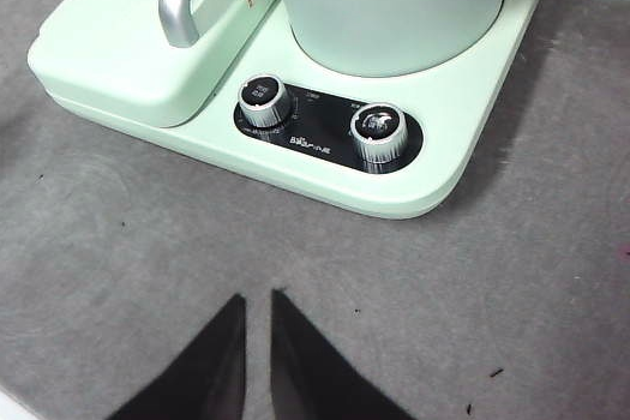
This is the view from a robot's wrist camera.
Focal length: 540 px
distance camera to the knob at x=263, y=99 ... 37 cm
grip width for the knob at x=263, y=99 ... 3 cm
